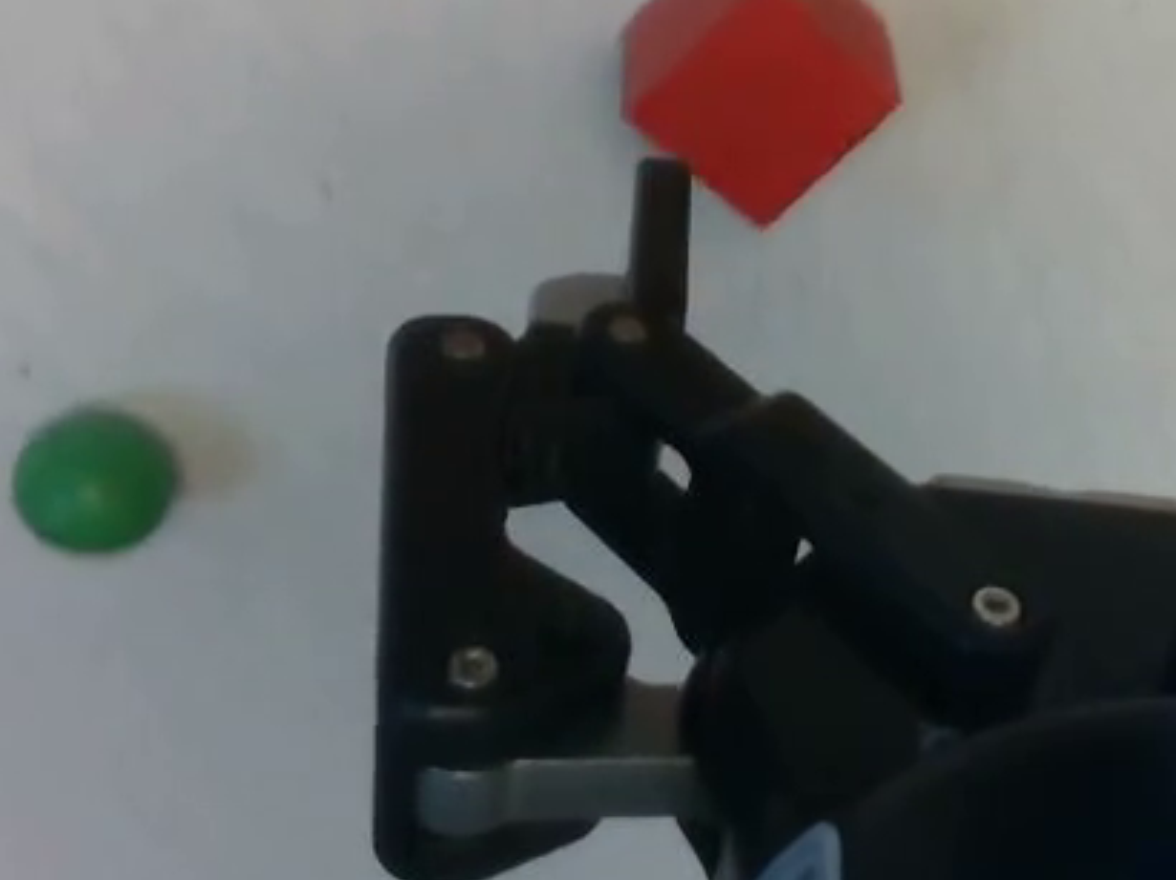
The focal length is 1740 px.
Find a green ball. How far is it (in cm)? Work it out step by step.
Pixel: (90, 480)
Edges: (39, 538), (150, 426)
Size in pixels = √((150 - 39)² + (538 - 426)²) = 158 px
Real size ≈ 4.4 cm
Depth = focal length · real size / size in pixels = 1740 · 4.4 / 158 = 48.5 cm
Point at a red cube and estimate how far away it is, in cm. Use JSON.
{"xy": [755, 61], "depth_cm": 40.9}
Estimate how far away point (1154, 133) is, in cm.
48.2
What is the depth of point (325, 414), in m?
0.531
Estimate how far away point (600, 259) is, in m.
0.499
